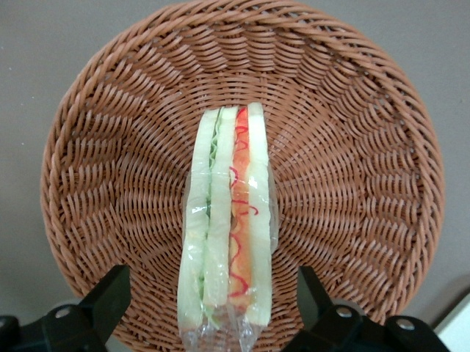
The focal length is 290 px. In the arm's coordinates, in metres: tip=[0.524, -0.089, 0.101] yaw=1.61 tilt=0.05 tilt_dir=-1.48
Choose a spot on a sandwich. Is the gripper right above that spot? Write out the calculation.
Sandwich: pixel (227, 228)
Spot straight below the gripper: (215, 270)
Offset right in the image ≈ 0.007 m
Offset up in the image ≈ 0.025 m
Image right, in the arm's axes = (cos(yaw), sin(yaw)) = (cos(1.61), sin(1.61)) = (-0.039, 0.999)
Image up, in the arm's axes = (-sin(yaw), cos(yaw)) = (-0.999, -0.039)
Move = offset right × image right + offset up × image up = 0.007 × (-0.039, 0.999) + 0.025 × (-0.999, -0.039) = (-0.025, 0.006) m
New position = tip + move = (0.524, -0.089) + (-0.025, 0.006) = (0.499, -0.083) m
Distance to move = √((-0.025)² + 0.006²) = 0.026 m
Lined up (within 0.02 m)? 0.026 ≥ 0.02, so no
